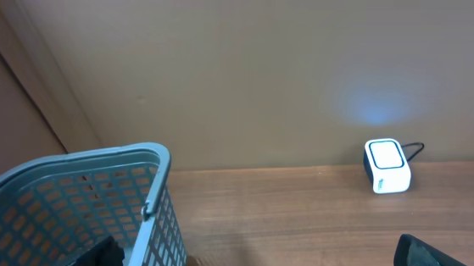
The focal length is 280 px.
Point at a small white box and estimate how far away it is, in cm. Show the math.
Position in the image: (385, 160)
Endpoints: (377, 139), (395, 191)
Size in the image = √((395 - 377)² + (191 - 139)²) = 55 px
Physical size ≈ 13.9 cm
Depth = focal length · physical size / size in the image = 280 · 13.9 / 55 = 70.8 cm
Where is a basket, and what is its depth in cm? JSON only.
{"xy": [72, 198], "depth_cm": 52.7}
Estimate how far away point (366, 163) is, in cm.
71.8
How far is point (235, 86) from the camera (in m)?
0.69
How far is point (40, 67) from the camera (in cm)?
67.8
